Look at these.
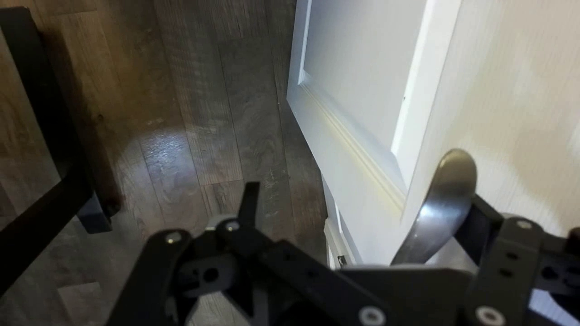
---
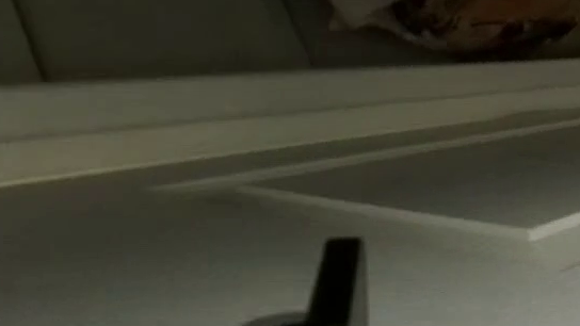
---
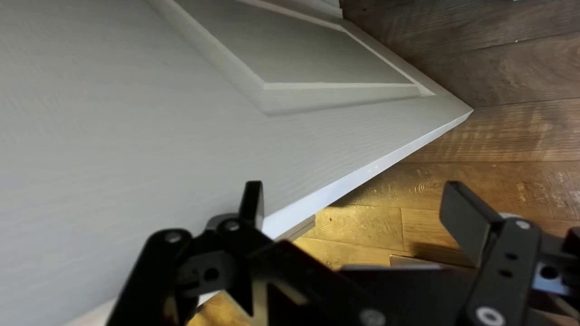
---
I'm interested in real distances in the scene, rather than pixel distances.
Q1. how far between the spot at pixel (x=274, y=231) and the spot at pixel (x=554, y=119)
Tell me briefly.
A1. Estimated: 94.5 cm.

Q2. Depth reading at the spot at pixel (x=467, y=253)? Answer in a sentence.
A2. I'd estimate 13.8 cm.

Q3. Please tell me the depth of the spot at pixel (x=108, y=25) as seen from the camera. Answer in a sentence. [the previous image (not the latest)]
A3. The camera is 86.4 cm from the spot at pixel (x=108, y=25).

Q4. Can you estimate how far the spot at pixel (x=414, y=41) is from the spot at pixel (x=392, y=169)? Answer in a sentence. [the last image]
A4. I get 40.1 cm.

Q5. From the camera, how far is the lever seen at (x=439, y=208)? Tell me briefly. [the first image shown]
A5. 13.7 cm.

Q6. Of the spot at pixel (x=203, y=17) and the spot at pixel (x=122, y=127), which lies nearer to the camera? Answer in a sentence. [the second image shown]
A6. The spot at pixel (x=122, y=127) is closer.

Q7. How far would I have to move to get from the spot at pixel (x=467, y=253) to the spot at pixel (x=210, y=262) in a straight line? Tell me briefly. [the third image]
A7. Roughly 10.4 cm.

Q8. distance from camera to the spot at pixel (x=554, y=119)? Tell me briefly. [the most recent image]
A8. About 83.5 cm.

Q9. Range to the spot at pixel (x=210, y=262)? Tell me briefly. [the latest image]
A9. About 11.2 cm from the camera.

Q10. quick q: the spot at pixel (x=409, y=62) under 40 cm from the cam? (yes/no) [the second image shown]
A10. No.

